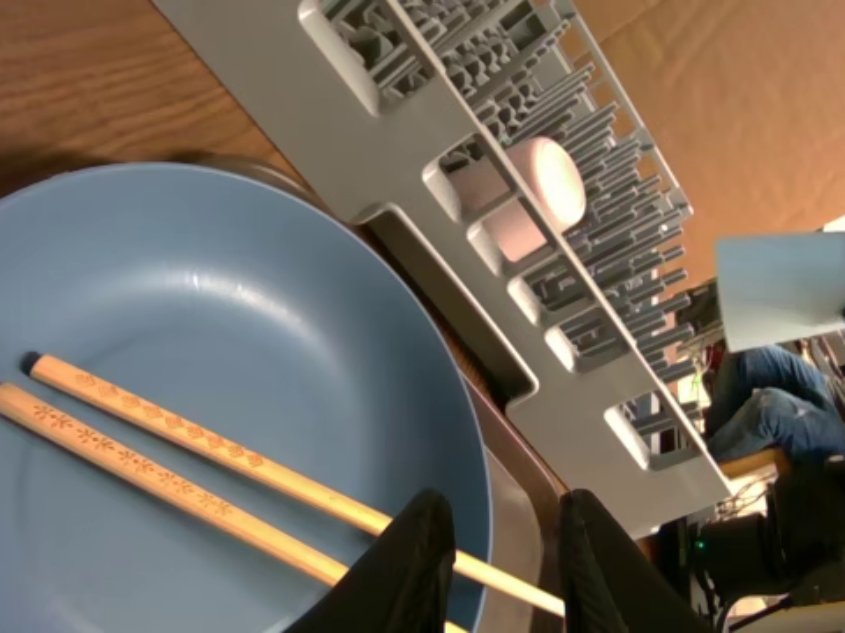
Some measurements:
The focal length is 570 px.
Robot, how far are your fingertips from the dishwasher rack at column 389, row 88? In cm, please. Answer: Approximately 25.3 cm
